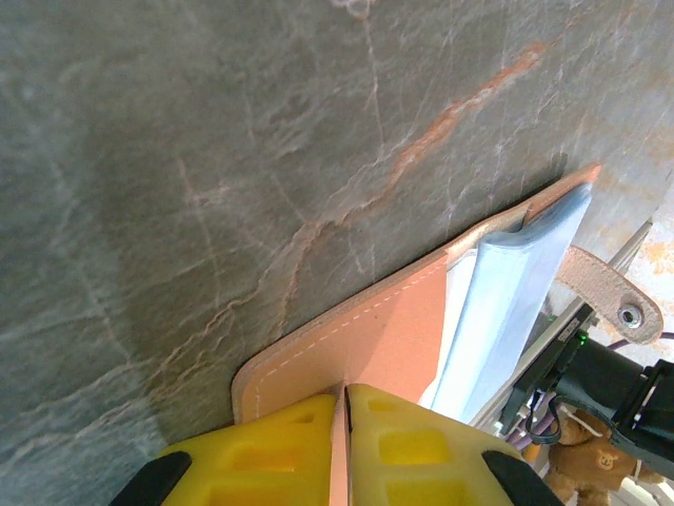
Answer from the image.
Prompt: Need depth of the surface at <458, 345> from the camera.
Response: 13.2 centimetres.

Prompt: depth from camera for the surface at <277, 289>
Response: 6.8 centimetres.

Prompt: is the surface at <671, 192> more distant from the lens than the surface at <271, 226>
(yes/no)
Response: Yes.

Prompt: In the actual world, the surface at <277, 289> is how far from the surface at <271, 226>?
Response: 1.2 centimetres.

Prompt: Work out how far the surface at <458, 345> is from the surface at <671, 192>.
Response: 60.6 centimetres.

